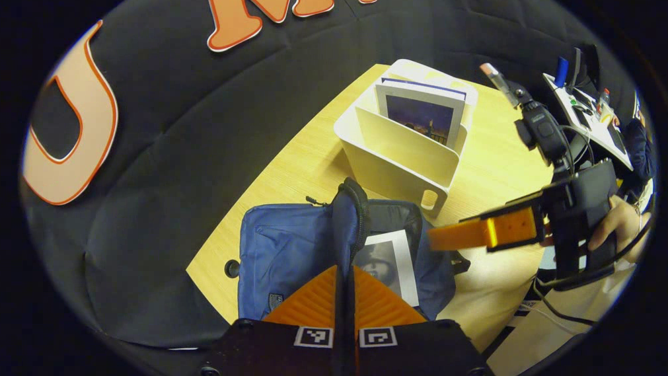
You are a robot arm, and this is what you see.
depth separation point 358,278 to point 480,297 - 6.9 inches
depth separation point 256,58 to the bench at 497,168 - 3.8 inches
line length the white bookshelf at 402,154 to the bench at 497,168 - 11.2 inches
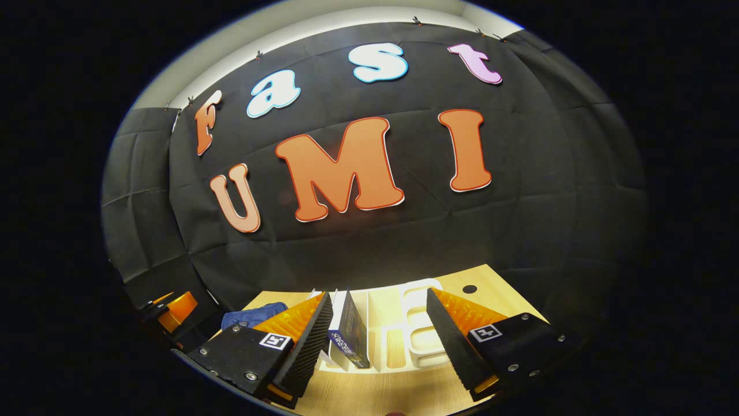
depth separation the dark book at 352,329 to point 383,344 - 3.3 inches
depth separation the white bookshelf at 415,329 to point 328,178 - 9.9 inches
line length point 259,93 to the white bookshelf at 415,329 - 36.7 inches
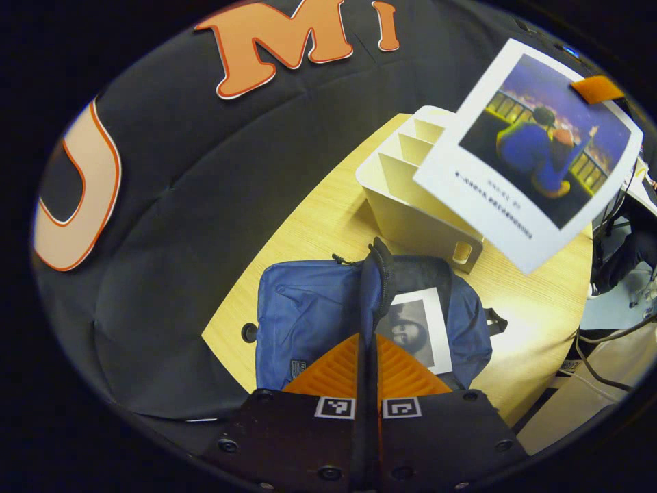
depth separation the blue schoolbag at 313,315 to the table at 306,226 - 9.7 inches
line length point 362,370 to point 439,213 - 16.6 inches
